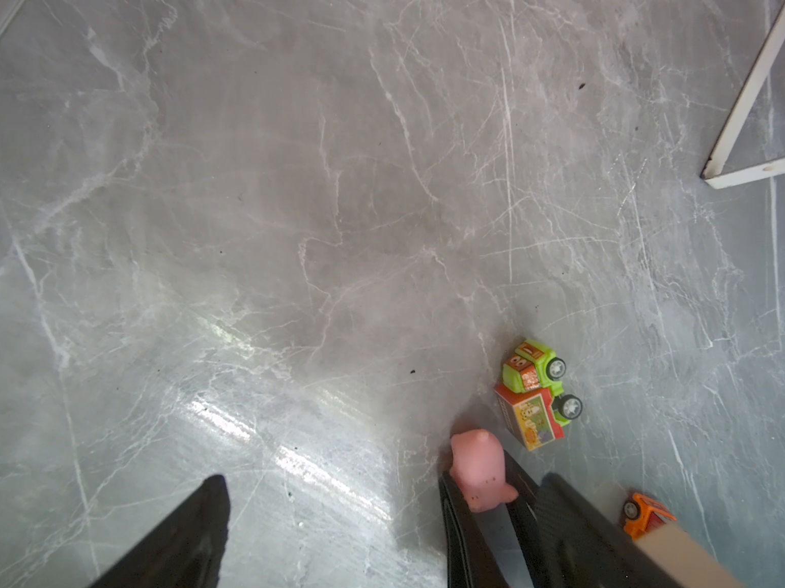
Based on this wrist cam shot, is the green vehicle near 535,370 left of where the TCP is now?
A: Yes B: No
B
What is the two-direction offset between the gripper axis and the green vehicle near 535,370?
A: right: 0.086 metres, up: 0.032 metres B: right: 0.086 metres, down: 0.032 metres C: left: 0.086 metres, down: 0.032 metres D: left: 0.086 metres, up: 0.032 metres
B
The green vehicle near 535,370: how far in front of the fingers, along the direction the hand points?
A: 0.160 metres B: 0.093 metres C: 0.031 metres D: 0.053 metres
B
